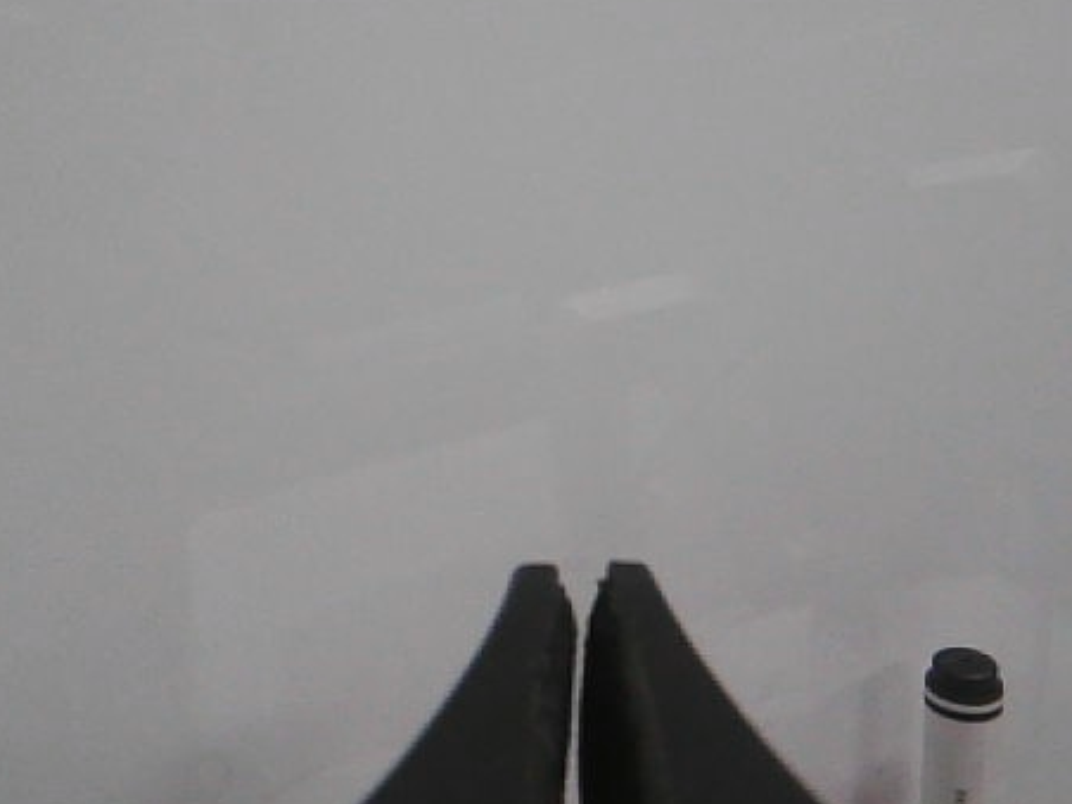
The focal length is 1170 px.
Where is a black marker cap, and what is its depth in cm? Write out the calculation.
Position in the image: (966, 677)
Opposite edges: (926, 677), (999, 677)
Span in pixels = 999 - 926 = 73 px
Physical span ~ 1.4 cm
Depth = focal length * physical span / span in pixels = 1170 * 1.4 / 73 = 22.4 cm
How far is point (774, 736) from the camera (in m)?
0.244
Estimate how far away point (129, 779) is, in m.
0.178
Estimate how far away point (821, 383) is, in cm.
23.4
